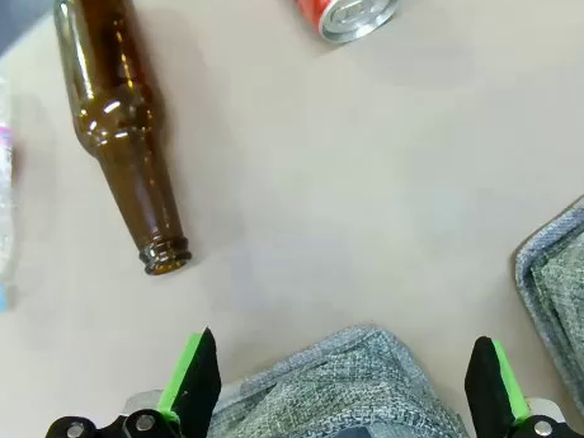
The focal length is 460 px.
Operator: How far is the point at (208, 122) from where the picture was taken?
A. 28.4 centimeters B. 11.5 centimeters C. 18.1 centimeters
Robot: A.
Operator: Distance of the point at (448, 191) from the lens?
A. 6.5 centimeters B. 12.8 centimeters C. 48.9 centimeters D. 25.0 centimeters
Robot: D.
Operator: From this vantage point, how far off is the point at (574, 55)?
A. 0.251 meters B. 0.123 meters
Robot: A.
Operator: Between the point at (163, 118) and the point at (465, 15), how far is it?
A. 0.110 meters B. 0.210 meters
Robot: B.
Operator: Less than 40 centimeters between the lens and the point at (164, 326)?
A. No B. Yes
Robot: B.
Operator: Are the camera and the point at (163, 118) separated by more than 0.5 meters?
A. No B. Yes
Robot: A.
